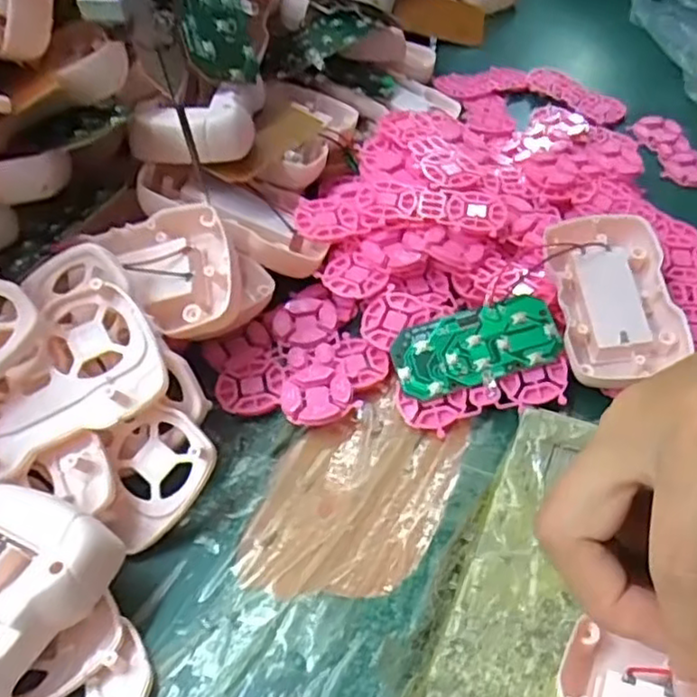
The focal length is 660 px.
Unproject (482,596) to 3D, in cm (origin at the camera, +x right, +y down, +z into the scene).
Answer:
(4.4, 8.2, 21.0)

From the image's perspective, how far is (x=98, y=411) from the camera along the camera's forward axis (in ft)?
0.856

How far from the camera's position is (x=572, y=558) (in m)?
0.173

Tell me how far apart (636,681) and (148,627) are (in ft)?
0.549

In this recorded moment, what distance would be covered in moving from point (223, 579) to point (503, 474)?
111mm

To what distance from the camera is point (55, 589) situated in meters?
0.221

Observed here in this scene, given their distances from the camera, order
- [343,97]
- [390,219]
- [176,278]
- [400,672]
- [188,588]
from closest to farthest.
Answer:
[400,672], [188,588], [176,278], [390,219], [343,97]

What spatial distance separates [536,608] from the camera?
8.02 inches

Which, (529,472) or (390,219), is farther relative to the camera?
(390,219)

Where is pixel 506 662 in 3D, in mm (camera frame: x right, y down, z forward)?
(49, 98, 194)

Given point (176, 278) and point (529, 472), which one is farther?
point (176, 278)

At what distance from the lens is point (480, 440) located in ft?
0.921

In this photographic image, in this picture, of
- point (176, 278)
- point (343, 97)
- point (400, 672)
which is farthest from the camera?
point (343, 97)

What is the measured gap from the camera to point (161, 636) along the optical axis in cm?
24.0

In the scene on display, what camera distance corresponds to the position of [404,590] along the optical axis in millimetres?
238

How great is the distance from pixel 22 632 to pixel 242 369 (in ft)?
0.445

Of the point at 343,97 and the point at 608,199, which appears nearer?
the point at 608,199

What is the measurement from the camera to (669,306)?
28.7cm

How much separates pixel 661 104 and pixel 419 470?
39.1 cm

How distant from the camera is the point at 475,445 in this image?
0.916 feet

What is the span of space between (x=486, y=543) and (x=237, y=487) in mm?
108

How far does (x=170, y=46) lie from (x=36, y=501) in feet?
0.507

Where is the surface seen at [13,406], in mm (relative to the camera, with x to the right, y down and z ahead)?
(-118, 23, 265)
